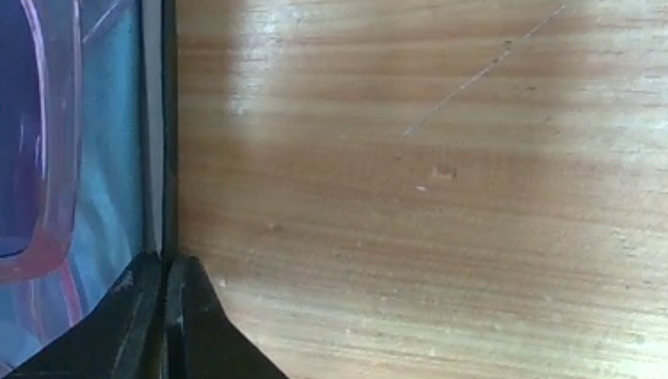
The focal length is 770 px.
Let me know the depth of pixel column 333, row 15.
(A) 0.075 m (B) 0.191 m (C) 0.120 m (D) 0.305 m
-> C
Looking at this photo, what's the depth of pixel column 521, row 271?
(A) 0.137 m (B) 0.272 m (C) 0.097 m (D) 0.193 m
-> A
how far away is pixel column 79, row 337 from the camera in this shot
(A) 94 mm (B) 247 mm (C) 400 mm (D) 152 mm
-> A
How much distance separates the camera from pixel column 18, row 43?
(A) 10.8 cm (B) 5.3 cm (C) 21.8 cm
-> A
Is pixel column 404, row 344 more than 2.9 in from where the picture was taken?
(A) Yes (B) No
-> A
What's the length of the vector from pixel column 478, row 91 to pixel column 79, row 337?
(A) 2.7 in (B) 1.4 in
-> A
